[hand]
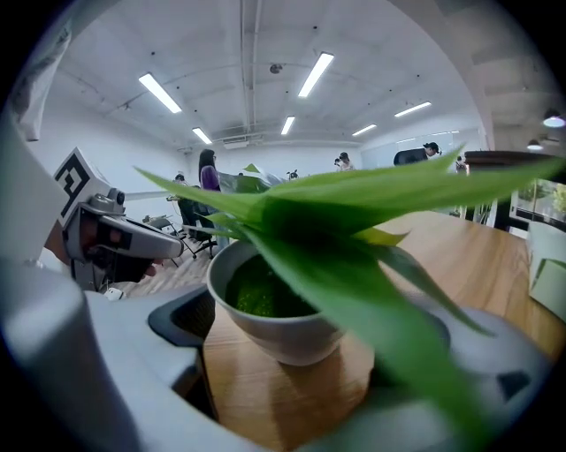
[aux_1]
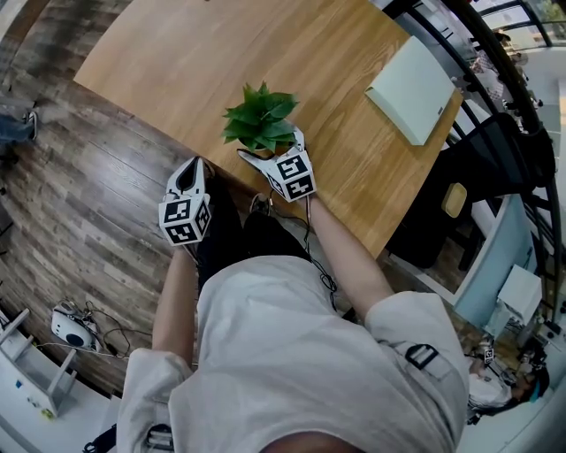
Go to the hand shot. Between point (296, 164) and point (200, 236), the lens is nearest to point (200, 236).
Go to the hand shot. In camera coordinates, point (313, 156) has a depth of five hundred thirty-four centimetres.
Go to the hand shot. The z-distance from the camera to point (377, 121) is four hundred six centimetres.
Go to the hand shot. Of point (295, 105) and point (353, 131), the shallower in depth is point (295, 105).
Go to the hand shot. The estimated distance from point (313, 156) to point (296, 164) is eighty-five centimetres.
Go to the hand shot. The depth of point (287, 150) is five hundred eight centimetres.
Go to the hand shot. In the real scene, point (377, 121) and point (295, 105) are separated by three hundred forty-six centimetres, point to point.
